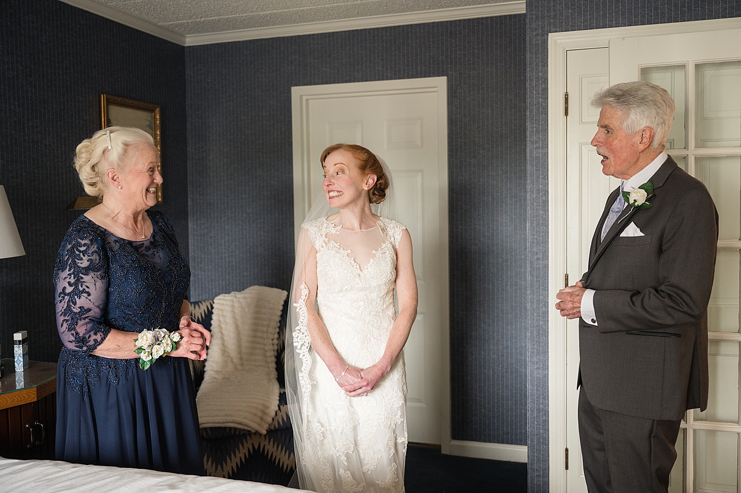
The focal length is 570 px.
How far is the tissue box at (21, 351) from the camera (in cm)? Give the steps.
Edges: (19, 331), (22, 371)
Real size ≈ 17.6 cm
Apparent size = √((22 − 19)² + (371 − 331)²) = 40 px
Distance = focal length × real size ÷ apparent size = 570 × 17.6 ÷ 40 = 250.8 cm
